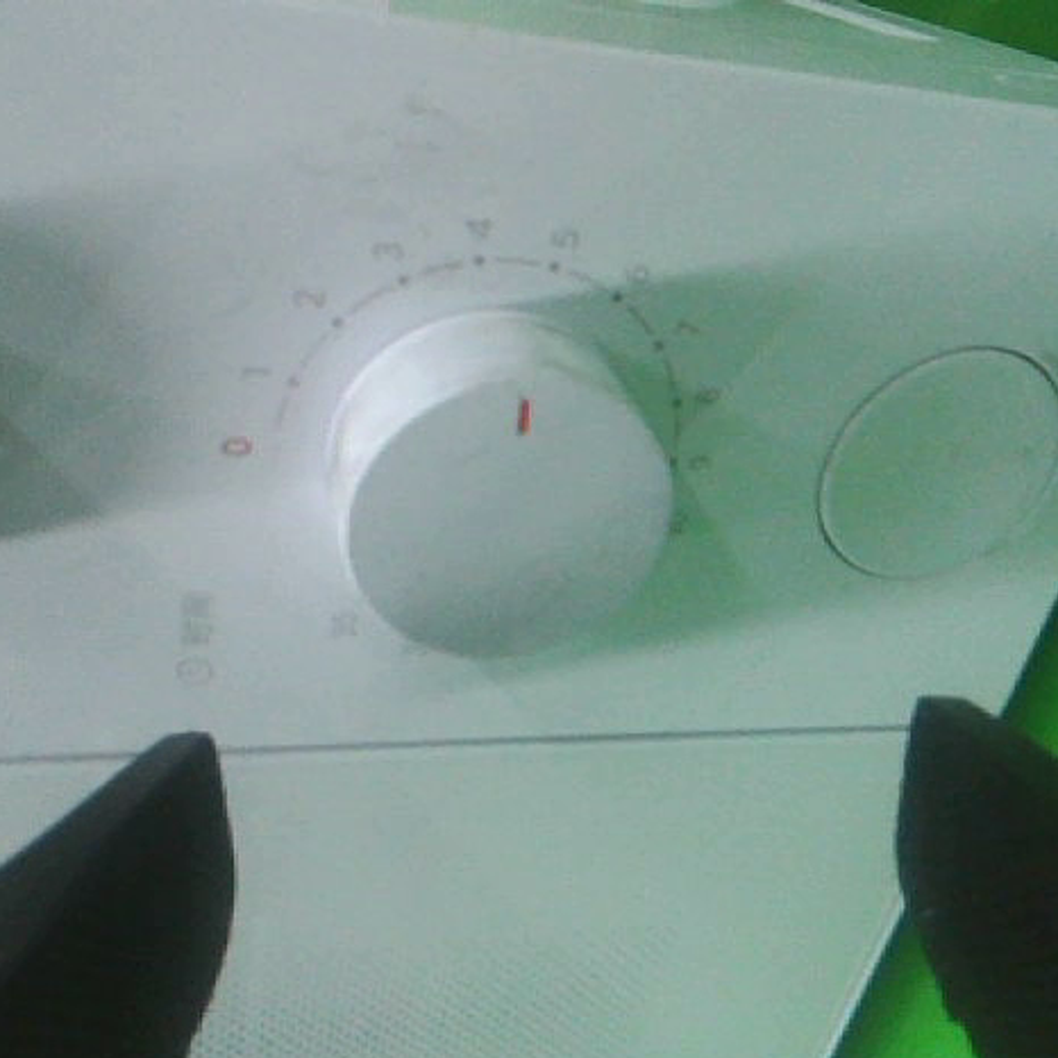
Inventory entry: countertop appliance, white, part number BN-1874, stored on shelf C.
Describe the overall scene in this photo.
A white appliance control panel fills most of the view, with a round dial surrounded by printed numbers and a flat circular outline beside it. Two dark gripper fingers reach in from the lower corners, and bright green shows at the right edge.
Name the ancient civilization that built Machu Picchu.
The Inca
The round white button at [943, 462]: how wide? (in cm)
3.4 centimeters.
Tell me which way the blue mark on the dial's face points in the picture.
The mark is red, and it points up.
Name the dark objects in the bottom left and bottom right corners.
Gripper fingers
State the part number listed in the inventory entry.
The part number listed is BN-1874.
